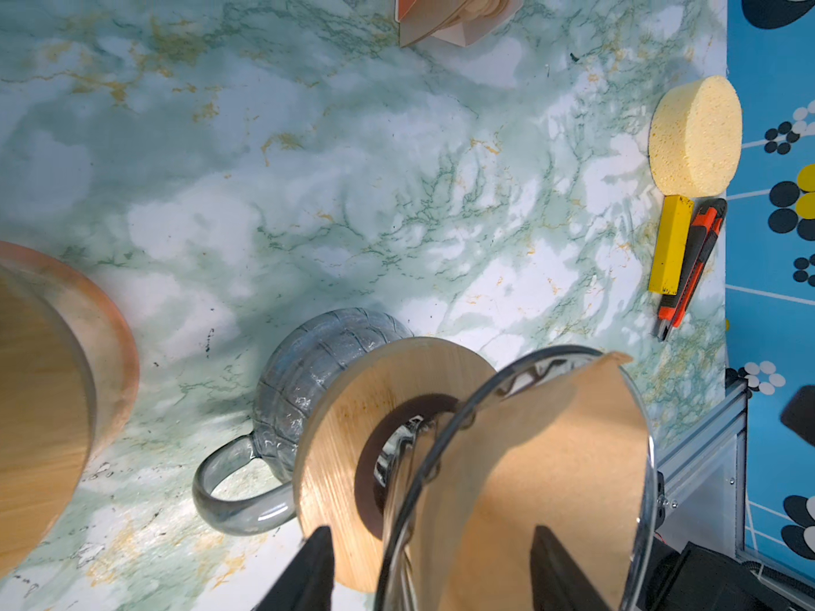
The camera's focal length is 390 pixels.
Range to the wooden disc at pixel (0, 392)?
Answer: about 10.0 cm
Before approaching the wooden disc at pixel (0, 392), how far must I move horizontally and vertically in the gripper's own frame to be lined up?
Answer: 10.9 cm to the left; 2.8 cm up
